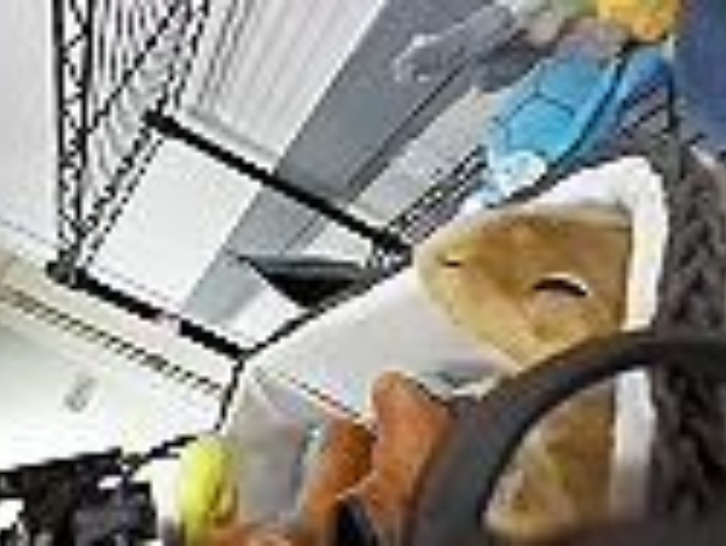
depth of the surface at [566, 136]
approximately 18.2 inches
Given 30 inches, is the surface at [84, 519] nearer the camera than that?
yes
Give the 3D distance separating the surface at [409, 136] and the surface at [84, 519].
approximately 24.6 inches
